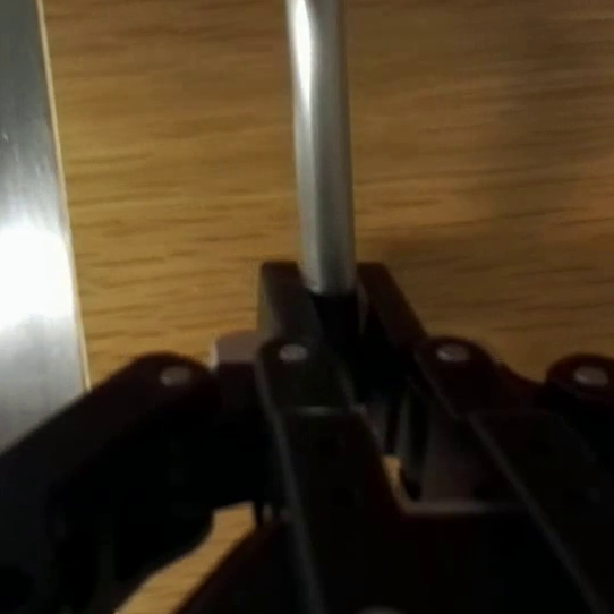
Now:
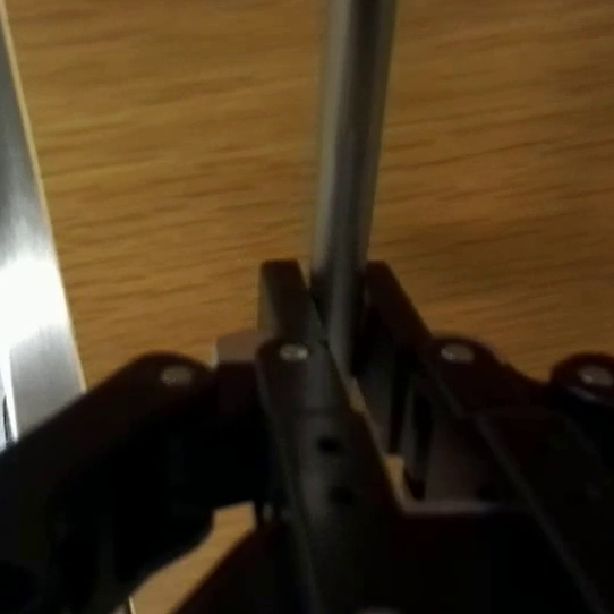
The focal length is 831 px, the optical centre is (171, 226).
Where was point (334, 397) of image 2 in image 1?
on the gripper
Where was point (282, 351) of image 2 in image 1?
on the gripper
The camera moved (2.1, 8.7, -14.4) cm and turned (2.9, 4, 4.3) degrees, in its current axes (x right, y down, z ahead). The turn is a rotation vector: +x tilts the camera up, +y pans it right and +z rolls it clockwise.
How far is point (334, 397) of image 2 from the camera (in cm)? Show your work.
In image 1: it moves with the camera, so can't triangulate
Estimated depth ≈ 11.3 cm
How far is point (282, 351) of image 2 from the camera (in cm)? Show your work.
In image 1: it moves with the camera, so can't triangulate
Estimated depth ≈ 12.8 cm
